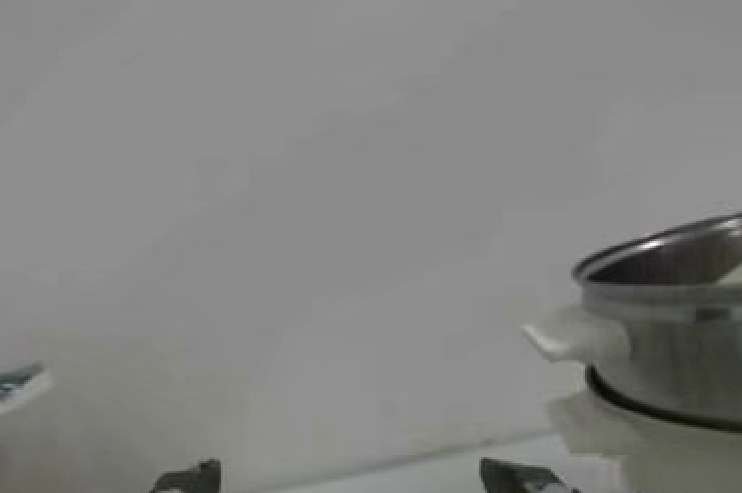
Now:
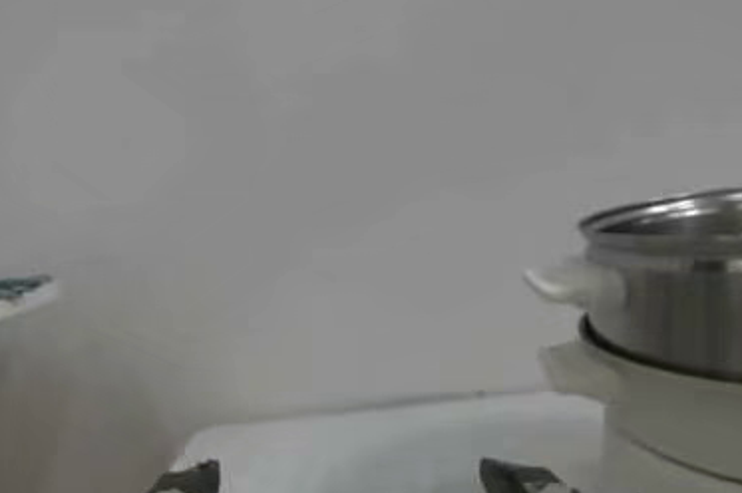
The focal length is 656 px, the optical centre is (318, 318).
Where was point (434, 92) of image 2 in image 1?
[411, 145]
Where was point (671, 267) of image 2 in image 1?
[673, 316]
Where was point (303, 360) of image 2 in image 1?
[306, 425]
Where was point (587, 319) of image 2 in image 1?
[593, 371]
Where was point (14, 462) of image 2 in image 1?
out of view
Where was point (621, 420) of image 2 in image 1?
[641, 474]
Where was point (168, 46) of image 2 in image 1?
[141, 125]
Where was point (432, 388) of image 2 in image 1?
[441, 441]
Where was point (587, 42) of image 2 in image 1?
[557, 82]
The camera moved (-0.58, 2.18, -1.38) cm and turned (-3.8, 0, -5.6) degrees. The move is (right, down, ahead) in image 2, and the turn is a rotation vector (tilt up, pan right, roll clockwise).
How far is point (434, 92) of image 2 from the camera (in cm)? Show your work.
Same point in image 1: (411, 145)
Lens distortion: small
With the camera's turn undone = (411, 145) rotated by (3.8, 0, 5.6) degrees = (432, 108)
Shift in y = 108 - 92 = 16 px
Pixels from centre = 108 - 318 = -210 px
Depth = (focal length × move down - pixels from centre × move ahead) / shift = (656 × 2.18 - (-210) × (-1.38)) / 16 = (1430.08 - 289.8) / 16 = 1140.28 / 16 = 71.3 cm
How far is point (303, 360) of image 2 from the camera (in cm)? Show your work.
Same point in image 1: (306, 425)
Lens distortion: small
With the camera's turn undone = (306, 425) rotated by (3.8, 0, 5.6) degrees = (298, 379)
Shift in y = 379 - 360 = 19 px
Pixels from centre = 379 - 318 = 61 px
Depth = (focal length × move down - pixels from centre × move ahead) / shift = (656 × 2.18 - 61 × (-1.38)) / 19 = (1430.08 - (-84.18)) / 19 = 1514.26 / 19 = 79.7 cm
